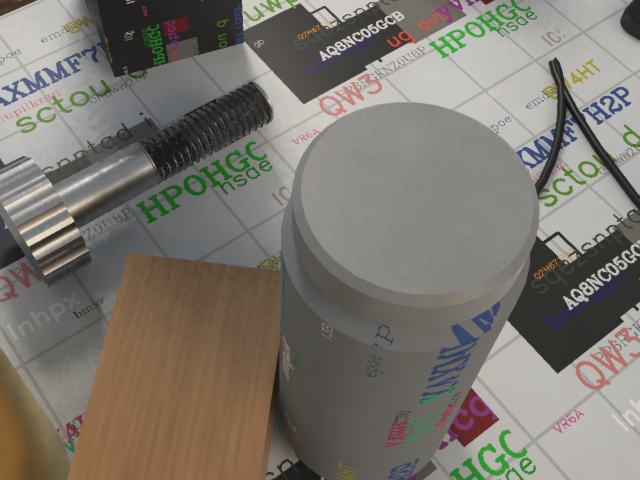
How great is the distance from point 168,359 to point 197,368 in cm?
1.0

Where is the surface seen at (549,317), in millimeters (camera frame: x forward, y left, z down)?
(340, -93, 32)

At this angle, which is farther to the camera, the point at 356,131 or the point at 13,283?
the point at 13,283

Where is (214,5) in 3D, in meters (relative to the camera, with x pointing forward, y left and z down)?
(0.383, 0.048, -0.107)

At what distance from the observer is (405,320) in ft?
0.609

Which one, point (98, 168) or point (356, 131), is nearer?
point (356, 131)

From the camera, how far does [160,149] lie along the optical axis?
33.5 centimetres

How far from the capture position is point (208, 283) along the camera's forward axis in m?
0.296

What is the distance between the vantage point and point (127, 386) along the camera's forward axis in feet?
0.902

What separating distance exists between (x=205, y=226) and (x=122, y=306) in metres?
0.074

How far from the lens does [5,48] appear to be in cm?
40.3

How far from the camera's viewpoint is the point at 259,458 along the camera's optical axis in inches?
10.41

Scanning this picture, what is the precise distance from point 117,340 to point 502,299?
142mm

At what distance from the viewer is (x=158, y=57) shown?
39.6 centimetres

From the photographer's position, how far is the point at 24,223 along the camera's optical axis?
300 millimetres

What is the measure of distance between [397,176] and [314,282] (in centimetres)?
3.2

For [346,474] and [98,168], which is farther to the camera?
[98,168]
